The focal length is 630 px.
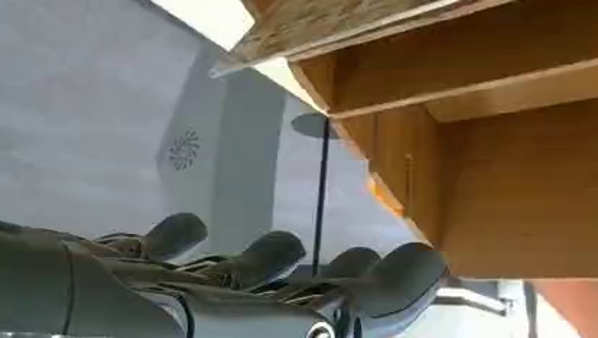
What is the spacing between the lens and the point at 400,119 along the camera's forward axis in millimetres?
236

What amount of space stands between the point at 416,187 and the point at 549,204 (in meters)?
0.046

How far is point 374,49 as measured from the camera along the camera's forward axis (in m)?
0.196

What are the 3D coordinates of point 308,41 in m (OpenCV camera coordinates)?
(0.001, -0.023, 0.109)

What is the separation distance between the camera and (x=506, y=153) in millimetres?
242

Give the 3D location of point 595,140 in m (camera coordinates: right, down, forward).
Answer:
(0.103, -0.010, 0.225)

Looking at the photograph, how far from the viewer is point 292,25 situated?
12.1 centimetres

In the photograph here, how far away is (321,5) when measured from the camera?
123mm

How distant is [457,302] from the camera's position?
596.1 cm

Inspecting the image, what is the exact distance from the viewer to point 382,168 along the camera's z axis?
22.1cm

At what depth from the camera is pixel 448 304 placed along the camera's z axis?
234.24 inches

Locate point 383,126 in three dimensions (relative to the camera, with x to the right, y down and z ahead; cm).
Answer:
(3.0, -1.5, 22.5)

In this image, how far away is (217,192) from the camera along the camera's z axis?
51.87 inches
